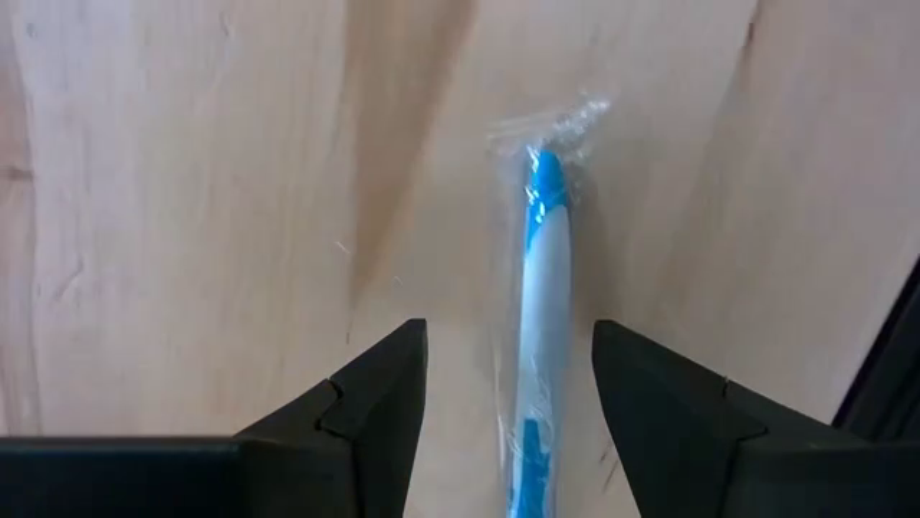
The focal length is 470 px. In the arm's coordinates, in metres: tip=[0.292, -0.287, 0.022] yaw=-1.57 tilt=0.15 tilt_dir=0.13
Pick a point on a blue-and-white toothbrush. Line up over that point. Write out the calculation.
Blue-and-white toothbrush: pixel (544, 288)
Where the gripper would land: (503, 331)
Gap right in the image ≈ 0.009 m
Gap up in the image ≈ 0.014 m
Image right, in the arm's axes = (cos(yaw), sin(yaw)) = (cos(-1.57), sin(-1.57)) = (0.001, -1.000)
Image up, in the arm's axes = (-sin(yaw), cos(yaw)) = (1.000, 0.001)
Move = gap right × image right + gap up × image up = 0.009 × (0.001, -1.000) + 0.014 × (1.000, 0.001) = (0.014, -0.009) m
New position = tip + move = (0.292, -0.287) + (0.014, -0.009) = (0.306, -0.296) m
Length of the move = √(0.014² + (-0.009)²) = 0.017 m
Lined up already (within 0.02 m)? 0.017 < 0.02, so yes
